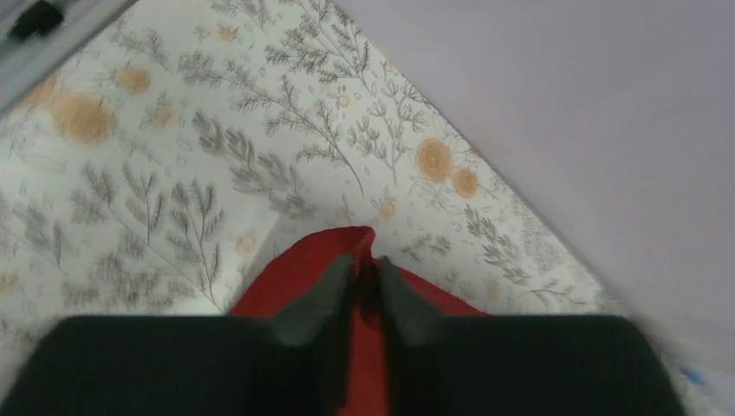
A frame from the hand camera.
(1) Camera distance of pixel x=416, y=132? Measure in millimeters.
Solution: About 327 mm
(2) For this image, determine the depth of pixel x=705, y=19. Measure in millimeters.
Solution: About 171 mm
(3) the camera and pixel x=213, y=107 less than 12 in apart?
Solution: Yep
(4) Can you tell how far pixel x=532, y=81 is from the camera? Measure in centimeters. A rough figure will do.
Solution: About 25 cm
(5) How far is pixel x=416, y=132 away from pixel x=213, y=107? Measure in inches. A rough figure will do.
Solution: About 7 in
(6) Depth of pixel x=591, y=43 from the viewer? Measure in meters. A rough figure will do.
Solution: About 0.21 m
